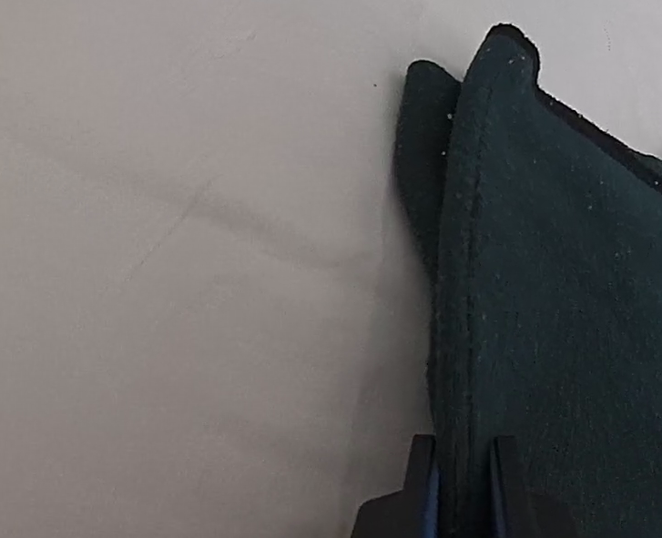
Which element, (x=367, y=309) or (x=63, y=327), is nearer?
(x=63, y=327)

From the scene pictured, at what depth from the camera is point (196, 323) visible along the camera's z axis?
5.36 inches

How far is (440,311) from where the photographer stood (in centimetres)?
15.3

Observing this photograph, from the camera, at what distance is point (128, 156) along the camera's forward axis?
0.157m

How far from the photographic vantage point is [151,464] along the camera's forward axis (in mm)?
112

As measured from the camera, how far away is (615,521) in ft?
0.411

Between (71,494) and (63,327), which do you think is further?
(63,327)

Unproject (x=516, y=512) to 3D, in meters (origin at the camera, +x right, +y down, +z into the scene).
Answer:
(0.030, 0.041, 0.084)

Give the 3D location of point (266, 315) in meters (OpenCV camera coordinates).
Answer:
(-0.017, 0.012, 0.145)

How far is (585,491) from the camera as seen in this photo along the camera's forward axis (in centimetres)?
12.8

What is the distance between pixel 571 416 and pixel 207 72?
165mm

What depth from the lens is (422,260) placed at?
177 millimetres

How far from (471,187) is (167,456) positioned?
0.126 m

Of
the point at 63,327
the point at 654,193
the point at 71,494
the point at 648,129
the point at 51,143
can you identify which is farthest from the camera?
the point at 648,129

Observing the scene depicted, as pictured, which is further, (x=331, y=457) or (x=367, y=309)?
(x=367, y=309)

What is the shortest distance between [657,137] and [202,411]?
0.340m

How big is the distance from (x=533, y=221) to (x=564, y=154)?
0.050m

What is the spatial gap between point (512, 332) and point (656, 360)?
61 millimetres

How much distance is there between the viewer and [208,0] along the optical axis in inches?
8.50

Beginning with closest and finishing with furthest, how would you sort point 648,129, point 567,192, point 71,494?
point 71,494
point 567,192
point 648,129

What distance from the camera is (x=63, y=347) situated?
0.119 m

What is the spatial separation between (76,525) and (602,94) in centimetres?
35.9

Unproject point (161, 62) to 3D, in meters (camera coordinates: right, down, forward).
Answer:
(-0.063, -0.073, 0.185)
